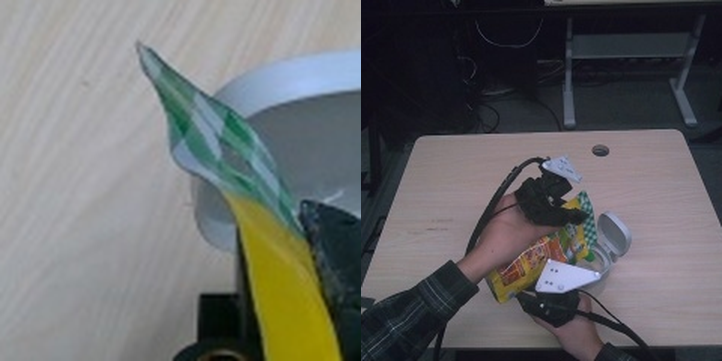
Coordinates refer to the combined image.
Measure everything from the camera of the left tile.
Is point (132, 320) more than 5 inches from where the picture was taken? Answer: Yes.
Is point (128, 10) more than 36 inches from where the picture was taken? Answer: No.
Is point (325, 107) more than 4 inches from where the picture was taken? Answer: Yes.
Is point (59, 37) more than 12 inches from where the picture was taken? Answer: Yes.
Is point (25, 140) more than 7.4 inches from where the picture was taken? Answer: Yes.
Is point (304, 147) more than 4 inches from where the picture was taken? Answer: Yes.
